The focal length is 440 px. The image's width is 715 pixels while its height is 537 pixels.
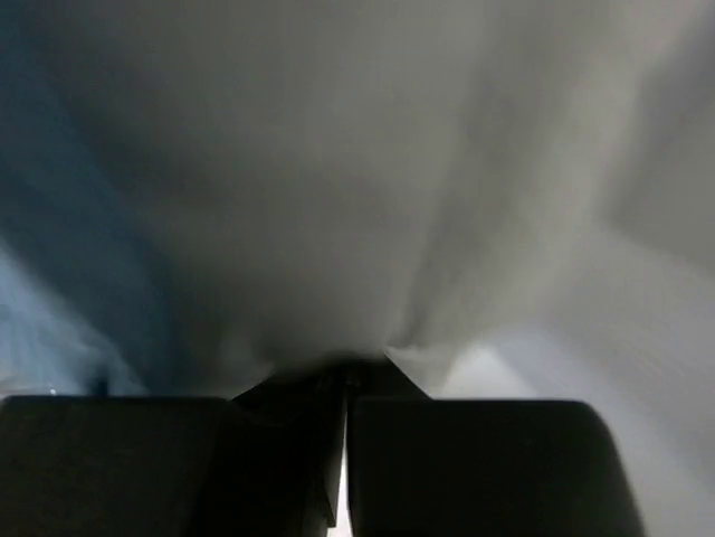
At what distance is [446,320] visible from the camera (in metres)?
0.183

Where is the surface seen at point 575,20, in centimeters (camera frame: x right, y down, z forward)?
(5.9, -6.9, 12.2)

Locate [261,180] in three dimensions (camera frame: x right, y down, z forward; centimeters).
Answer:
(-3.5, -2.8, 14.6)

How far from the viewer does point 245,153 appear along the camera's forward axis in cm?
14.2

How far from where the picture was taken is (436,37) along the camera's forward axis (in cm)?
13.0

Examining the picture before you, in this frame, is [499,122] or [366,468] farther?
[499,122]

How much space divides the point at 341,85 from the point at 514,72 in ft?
0.175

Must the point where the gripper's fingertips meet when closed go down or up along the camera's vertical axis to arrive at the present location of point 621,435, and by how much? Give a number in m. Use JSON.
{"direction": "down", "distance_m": 0.047}

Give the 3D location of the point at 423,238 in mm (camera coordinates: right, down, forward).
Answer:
(21, -10, 165)

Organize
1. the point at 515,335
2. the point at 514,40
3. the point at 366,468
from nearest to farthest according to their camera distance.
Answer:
1. the point at 366,468
2. the point at 514,40
3. the point at 515,335

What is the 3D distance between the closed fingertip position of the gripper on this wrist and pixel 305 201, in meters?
0.044

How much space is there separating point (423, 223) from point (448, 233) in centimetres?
1.0

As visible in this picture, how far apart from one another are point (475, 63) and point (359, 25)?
3.7cm

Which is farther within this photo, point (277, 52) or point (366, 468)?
point (277, 52)

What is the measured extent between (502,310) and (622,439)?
0.219 ft

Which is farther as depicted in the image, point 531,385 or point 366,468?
point 531,385

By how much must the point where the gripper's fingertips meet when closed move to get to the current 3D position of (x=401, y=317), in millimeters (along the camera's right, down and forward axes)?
(19, 2, 26)

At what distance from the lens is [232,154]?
0.142 metres

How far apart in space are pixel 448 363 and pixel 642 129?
4.64 inches

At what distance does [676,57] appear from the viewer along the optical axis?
119 millimetres

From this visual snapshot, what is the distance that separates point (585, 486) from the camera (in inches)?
1.16

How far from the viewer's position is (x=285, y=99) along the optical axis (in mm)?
137

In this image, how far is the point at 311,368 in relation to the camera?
0.094 meters

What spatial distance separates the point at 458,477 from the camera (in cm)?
3.0

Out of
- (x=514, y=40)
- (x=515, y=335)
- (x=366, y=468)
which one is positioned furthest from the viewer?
(x=515, y=335)

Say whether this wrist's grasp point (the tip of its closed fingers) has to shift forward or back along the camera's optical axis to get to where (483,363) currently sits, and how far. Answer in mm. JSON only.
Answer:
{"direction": "forward", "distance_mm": 52}

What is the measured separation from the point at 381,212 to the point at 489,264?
4.8 cm
